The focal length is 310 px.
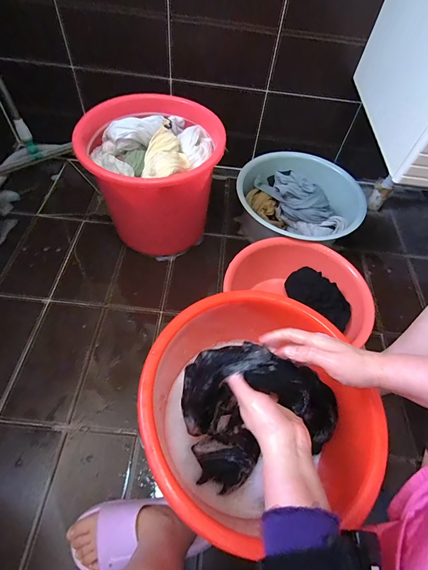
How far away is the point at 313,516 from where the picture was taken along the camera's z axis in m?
0.284

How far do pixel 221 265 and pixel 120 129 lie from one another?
0.457m

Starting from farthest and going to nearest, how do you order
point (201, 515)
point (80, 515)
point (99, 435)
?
point (99, 435), point (80, 515), point (201, 515)

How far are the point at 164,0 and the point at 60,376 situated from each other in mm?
997

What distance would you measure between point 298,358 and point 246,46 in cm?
95.4

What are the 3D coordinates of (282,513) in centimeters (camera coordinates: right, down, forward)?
(6.5, 21.7, 29.4)

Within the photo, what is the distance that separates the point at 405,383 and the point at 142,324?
62.1cm

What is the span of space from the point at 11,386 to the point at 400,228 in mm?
1255

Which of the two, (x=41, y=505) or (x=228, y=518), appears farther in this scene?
(x=41, y=505)

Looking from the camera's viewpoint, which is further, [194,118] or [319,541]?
[194,118]

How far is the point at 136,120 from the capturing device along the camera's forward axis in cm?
73.4

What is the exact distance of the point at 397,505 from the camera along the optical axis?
0.444 metres

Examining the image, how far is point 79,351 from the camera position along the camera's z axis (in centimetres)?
75.1

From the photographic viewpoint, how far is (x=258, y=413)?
0.357 meters

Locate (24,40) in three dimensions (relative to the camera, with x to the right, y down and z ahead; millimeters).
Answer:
(-571, -738, 931)

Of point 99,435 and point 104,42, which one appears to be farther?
point 104,42

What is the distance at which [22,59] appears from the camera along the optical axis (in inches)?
37.16

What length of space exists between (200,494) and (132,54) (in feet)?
3.812

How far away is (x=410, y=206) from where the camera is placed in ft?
3.663

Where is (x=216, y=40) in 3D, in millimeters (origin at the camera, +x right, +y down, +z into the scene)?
(8, -714, 901)

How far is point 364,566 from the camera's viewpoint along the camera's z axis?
290 mm

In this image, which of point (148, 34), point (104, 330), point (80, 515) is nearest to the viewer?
point (80, 515)

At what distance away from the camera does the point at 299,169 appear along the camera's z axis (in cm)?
96.2
